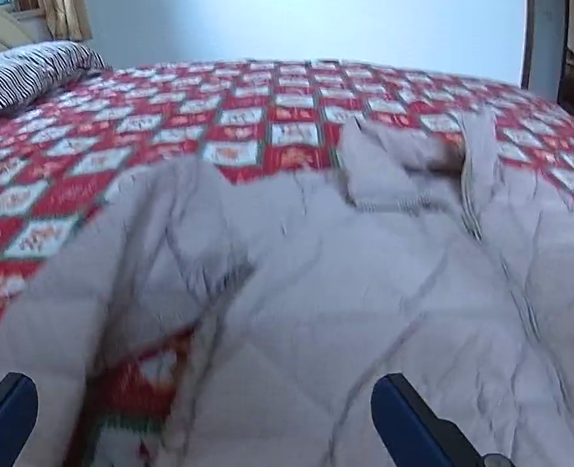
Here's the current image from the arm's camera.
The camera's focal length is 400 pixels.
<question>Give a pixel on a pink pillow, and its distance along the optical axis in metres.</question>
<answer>Not found</answer>
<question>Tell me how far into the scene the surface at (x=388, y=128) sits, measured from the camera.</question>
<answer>0.454 m</answer>
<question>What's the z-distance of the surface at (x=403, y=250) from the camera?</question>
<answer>0.328 m</answer>
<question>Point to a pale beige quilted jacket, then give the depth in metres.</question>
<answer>(x=362, y=333), 0.242 m</answer>
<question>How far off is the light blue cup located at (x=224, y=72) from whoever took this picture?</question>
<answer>Not in this picture</answer>
